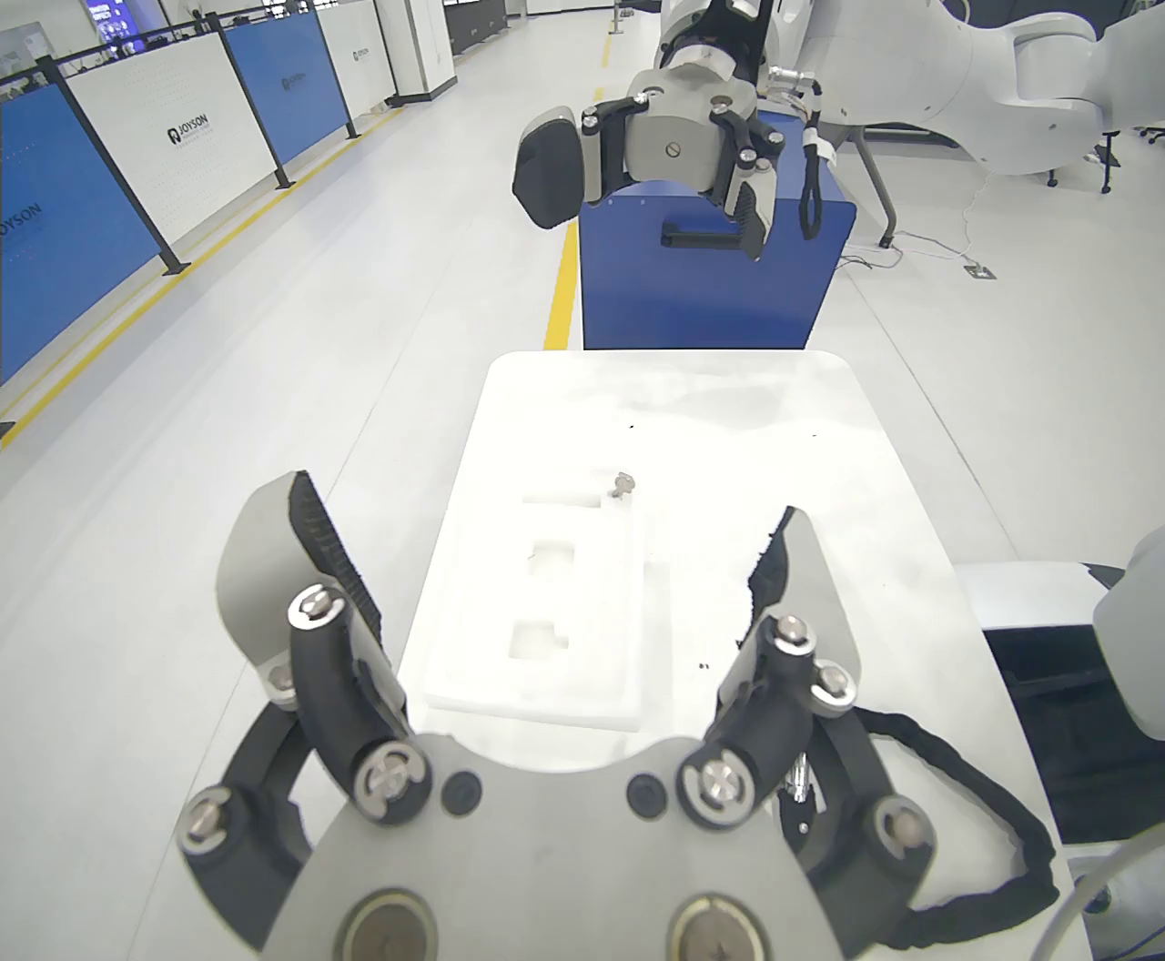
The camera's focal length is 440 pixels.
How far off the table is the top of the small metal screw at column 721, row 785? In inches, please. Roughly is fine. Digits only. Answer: 15
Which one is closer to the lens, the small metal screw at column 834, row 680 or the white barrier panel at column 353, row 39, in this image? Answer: small metal screw
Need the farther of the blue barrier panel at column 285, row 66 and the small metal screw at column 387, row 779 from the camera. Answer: blue barrier panel
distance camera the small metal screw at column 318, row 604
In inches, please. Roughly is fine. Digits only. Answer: 3
